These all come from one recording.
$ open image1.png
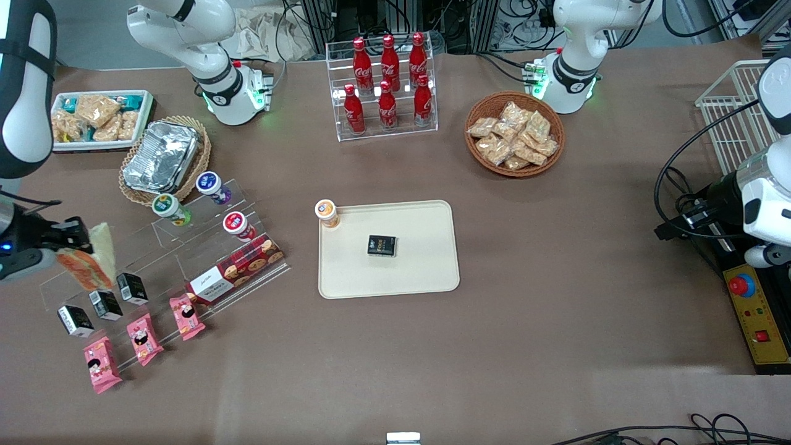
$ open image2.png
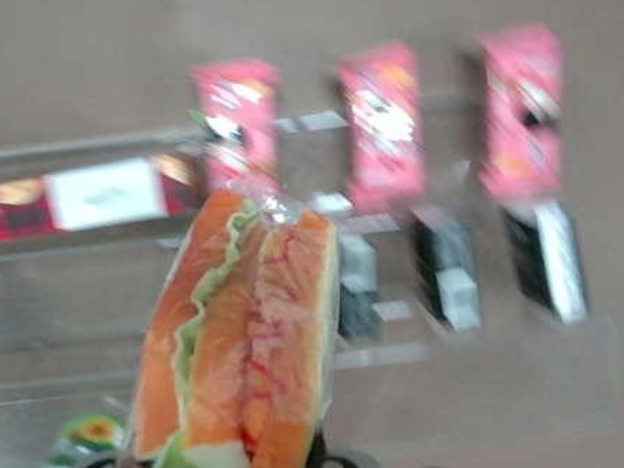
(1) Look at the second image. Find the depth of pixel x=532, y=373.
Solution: 55 centimetres.
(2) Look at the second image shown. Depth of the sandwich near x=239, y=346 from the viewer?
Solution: 13 centimetres.
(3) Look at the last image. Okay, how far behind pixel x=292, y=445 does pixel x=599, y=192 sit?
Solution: 41 centimetres.
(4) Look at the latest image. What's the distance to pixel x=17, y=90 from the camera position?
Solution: 47 centimetres.
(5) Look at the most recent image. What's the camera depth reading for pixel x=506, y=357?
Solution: 54 centimetres.
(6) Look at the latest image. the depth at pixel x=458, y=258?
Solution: 37 centimetres.
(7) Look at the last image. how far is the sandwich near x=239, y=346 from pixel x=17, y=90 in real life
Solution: 44 centimetres.
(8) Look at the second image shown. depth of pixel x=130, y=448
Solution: 12 centimetres.
